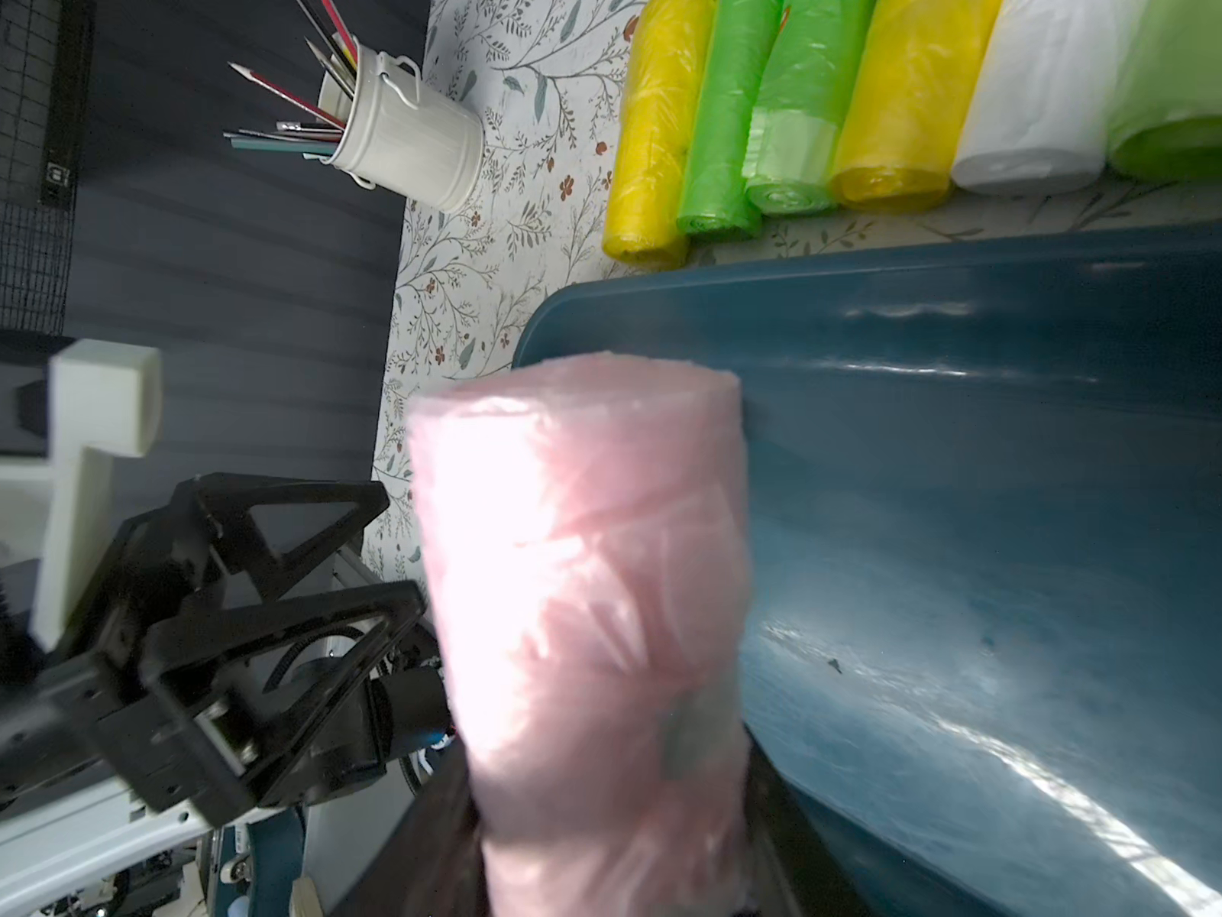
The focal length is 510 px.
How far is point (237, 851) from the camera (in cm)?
70.9
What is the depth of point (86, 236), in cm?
48.9
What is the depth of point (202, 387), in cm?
56.8
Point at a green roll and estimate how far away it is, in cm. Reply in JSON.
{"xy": [810, 71], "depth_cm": 22.1}
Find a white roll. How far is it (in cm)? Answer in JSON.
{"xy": [1034, 141], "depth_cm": 16.9}
